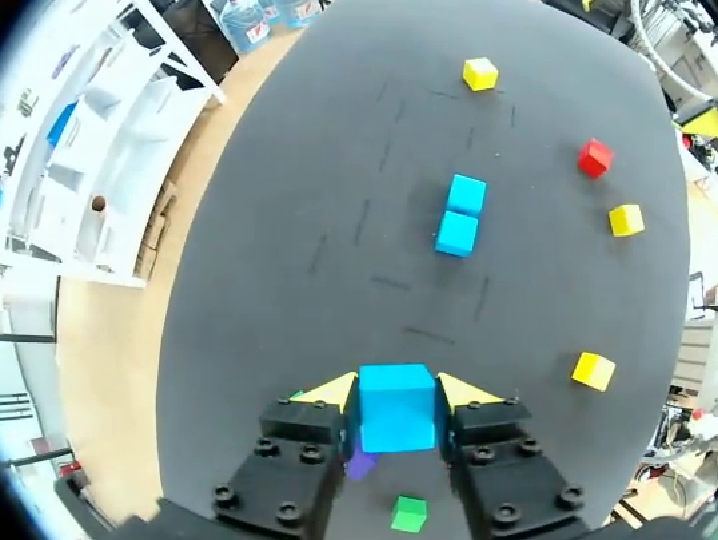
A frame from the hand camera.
Say the depth of the blue cube near (395, 413).
About 10 cm
Does the surface at (438, 169) lie beyond 20 cm of the camera?
Yes
i need the depth for the surface at (234, 272)
About 29 cm
Could you work out the distance between the blue cube near (395, 413) and the surface at (561, 421)?
About 25 cm
What's the z-distance of the surface at (414, 309) from the camera?
About 25 cm
Distance of the surface at (561, 421) from the lens?
About 21 cm
Tell me how far into the scene the surface at (531, 290) sits, measured from the camera.
About 23 cm
I want to know how far the surface at (623, 241) is from the camera.
About 22 cm
